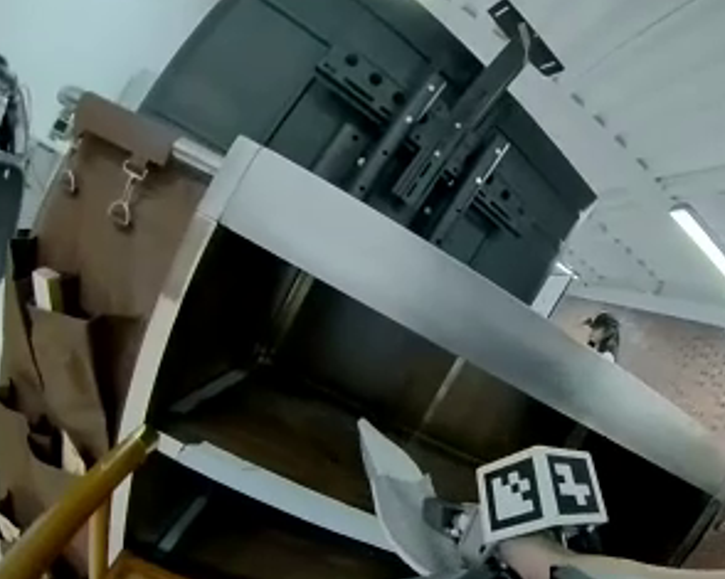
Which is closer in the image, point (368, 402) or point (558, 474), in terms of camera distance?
point (558, 474)

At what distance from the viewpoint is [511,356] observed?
0.340m

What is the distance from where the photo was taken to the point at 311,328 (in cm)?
83.9

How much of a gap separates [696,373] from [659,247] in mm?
1597

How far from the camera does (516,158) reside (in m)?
1.069

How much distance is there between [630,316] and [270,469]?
5.298m

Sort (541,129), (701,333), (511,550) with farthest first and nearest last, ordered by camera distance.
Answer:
(701,333) > (541,129) > (511,550)

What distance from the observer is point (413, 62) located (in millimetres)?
932

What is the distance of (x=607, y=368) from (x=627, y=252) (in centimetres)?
475.3

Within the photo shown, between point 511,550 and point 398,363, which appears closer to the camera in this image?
point 511,550

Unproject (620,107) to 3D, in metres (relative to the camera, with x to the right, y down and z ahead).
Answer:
(1.744, -1.517, 2.345)

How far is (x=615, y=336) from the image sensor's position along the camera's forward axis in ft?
7.333

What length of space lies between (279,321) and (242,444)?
385 millimetres

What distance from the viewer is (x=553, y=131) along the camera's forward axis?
3216 mm

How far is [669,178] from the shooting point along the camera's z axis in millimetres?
2498

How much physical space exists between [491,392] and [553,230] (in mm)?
672

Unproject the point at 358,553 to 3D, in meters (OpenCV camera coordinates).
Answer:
(-0.048, 0.527, 0.671)

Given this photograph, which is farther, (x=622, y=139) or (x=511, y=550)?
(x=622, y=139)

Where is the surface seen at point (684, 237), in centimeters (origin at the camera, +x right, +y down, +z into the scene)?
(316.1, -76.3, 294.9)

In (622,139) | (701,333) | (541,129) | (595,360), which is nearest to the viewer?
(595,360)

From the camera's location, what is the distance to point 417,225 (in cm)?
99.6

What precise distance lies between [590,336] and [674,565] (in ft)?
7.969

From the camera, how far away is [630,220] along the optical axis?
3502mm
